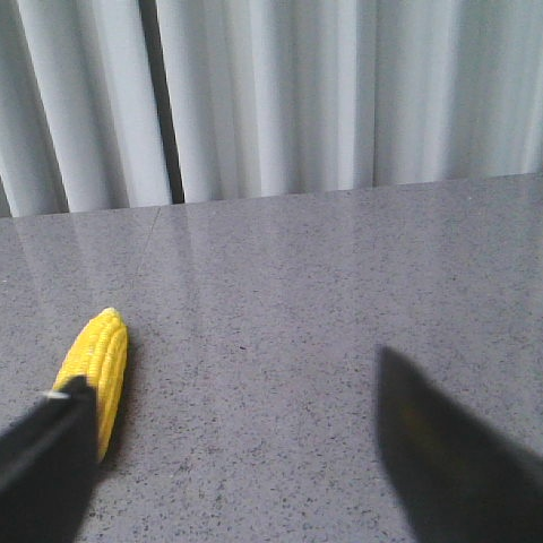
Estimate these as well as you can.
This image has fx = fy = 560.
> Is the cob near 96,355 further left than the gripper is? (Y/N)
Y.
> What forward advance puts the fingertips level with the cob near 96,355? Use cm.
27.1
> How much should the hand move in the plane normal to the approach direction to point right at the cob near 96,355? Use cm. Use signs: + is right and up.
-10.6, -14.7
